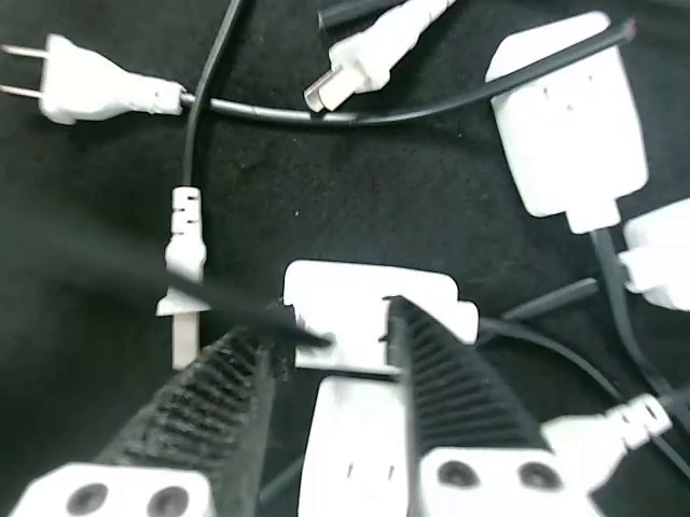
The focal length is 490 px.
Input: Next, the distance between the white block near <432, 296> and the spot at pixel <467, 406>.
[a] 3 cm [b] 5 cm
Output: [b]
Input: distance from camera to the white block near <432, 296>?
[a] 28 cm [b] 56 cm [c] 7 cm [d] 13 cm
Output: [d]
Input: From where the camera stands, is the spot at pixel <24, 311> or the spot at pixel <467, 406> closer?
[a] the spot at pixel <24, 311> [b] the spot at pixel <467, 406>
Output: [b]
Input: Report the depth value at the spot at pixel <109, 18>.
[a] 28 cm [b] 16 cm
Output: [b]
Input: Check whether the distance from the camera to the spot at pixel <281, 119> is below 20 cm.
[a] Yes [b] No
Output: [a]
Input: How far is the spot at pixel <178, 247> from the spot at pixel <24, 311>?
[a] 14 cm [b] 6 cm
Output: [b]
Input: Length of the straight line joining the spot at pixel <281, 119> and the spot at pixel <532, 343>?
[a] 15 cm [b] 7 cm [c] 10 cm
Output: [c]
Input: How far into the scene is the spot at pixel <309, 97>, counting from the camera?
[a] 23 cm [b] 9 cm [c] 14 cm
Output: [c]
